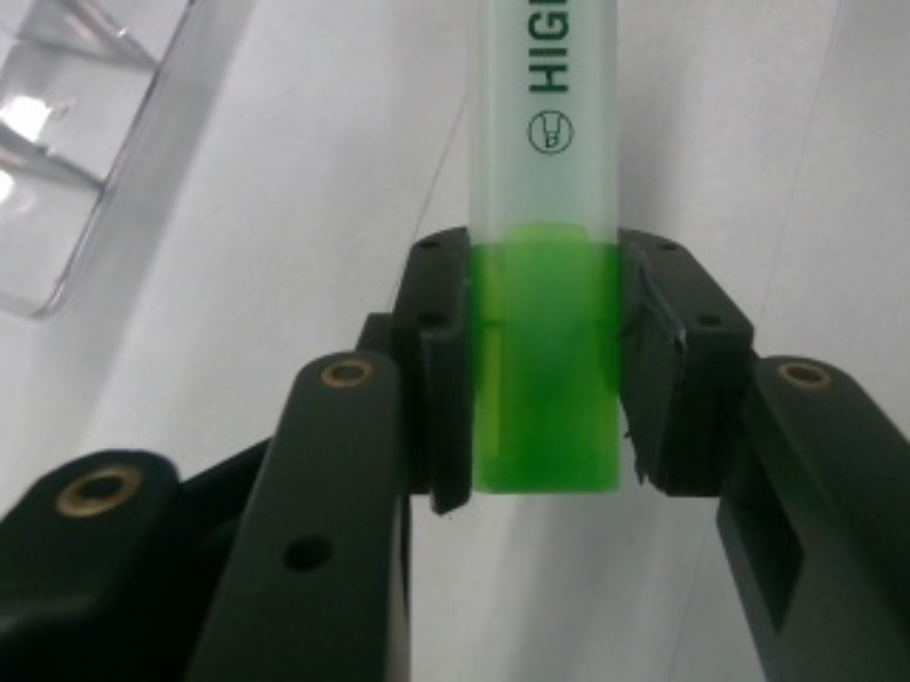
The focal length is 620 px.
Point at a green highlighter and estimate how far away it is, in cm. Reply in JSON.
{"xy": [544, 214], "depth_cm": 9.0}
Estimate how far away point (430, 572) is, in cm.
14.9
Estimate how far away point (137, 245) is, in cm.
18.1
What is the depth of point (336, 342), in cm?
16.6
